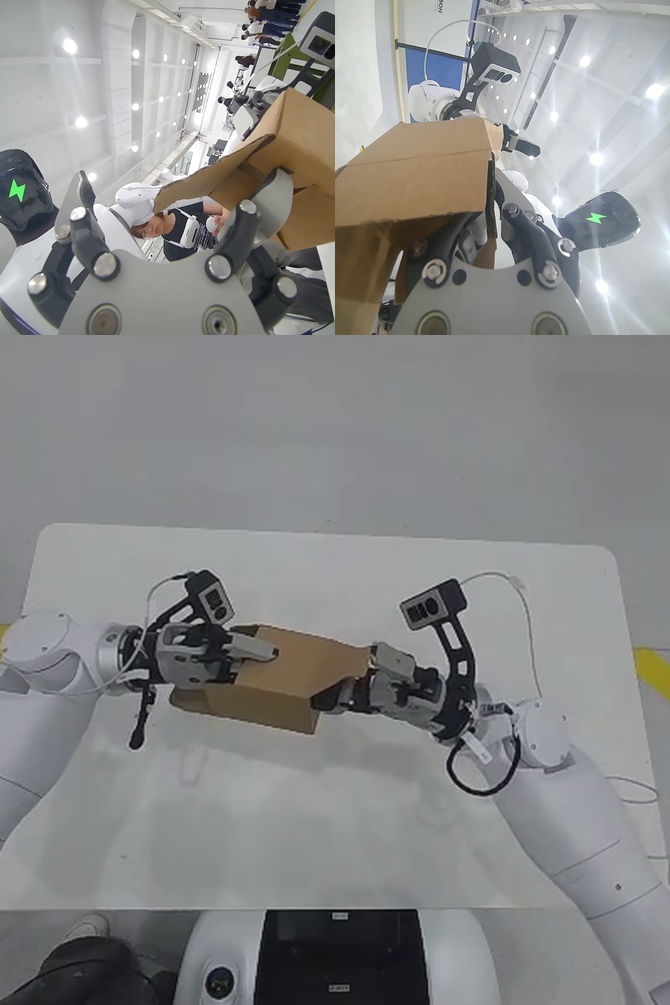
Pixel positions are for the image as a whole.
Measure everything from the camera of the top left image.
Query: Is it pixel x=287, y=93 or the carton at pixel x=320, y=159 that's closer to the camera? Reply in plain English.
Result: Of pixel x=287, y=93 and the carton at pixel x=320, y=159, the one in front from the camera's view is the carton at pixel x=320, y=159.
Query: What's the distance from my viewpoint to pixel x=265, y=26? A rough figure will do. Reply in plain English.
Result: Pixel x=265, y=26 appears at a camera distance of 3.0 m.
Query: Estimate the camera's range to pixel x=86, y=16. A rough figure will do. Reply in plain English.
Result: Pixel x=86, y=16 is at a depth of 3.2 m.
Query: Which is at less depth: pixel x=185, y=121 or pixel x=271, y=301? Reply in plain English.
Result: Out of pixel x=185, y=121 and pixel x=271, y=301, closest to the camera is pixel x=271, y=301.
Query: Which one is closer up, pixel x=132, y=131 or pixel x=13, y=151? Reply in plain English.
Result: Of the two, pixel x=132, y=131 and pixel x=13, y=151, the one nearest the camera is pixel x=13, y=151.
